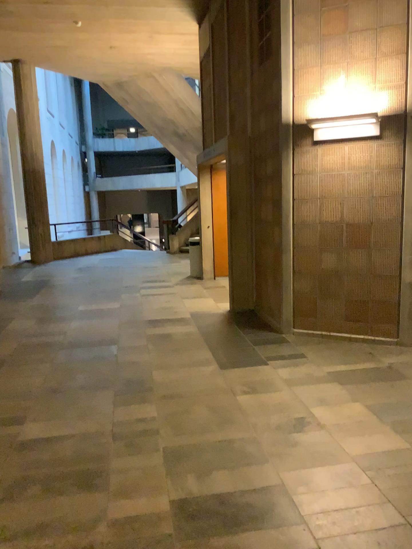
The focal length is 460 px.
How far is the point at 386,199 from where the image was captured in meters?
4.33

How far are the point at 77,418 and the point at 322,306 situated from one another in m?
2.74

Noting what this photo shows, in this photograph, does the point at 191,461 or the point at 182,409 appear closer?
the point at 191,461

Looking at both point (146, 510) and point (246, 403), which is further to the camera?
point (246, 403)

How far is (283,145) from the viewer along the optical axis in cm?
463

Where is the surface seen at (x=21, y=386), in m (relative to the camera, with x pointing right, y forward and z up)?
(-1.49, 3.70, -0.96)

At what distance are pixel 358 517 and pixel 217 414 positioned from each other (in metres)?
1.21

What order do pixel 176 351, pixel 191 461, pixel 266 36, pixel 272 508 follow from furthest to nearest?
pixel 266 36 > pixel 176 351 > pixel 191 461 > pixel 272 508

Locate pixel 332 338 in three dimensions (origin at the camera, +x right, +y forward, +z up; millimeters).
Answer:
(1294, 4621, -715)

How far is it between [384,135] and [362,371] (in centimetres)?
217

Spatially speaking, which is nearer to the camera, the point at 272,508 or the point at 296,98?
the point at 272,508

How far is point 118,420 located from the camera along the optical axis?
3082 mm

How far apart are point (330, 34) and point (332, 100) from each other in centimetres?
61

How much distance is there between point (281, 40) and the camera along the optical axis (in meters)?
4.43

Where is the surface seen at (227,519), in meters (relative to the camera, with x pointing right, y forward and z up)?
(0.10, 2.11, -1.16)

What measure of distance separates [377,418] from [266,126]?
3230 millimetres

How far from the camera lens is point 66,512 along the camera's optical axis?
86.1 inches

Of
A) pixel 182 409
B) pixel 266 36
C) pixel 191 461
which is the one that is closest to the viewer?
pixel 191 461

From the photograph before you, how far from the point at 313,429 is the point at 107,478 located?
129cm

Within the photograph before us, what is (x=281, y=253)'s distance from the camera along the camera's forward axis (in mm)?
4852

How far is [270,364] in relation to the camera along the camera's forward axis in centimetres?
402

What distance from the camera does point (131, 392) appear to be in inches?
139

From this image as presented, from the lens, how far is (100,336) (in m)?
4.91
